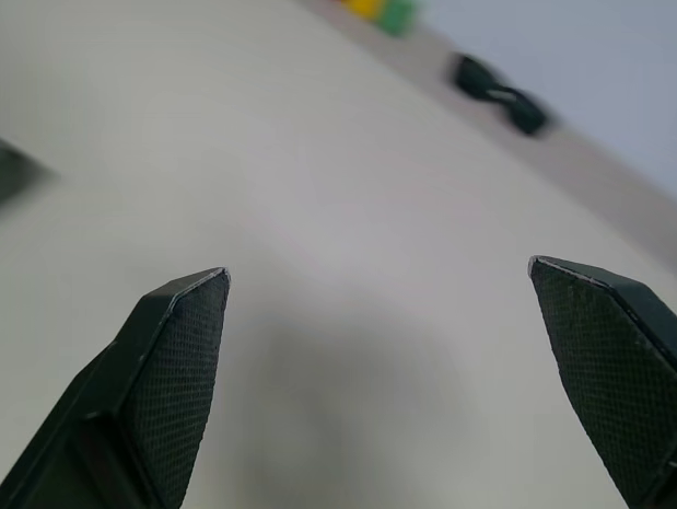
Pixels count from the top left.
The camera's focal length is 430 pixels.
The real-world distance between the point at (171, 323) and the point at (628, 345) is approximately 0.072 meters.
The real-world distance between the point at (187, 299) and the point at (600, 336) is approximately 0.072 meters.
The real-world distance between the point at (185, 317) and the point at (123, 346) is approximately 0.013 meters.
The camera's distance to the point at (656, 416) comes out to 0.061 meters.
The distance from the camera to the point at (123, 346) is 0.064 meters.
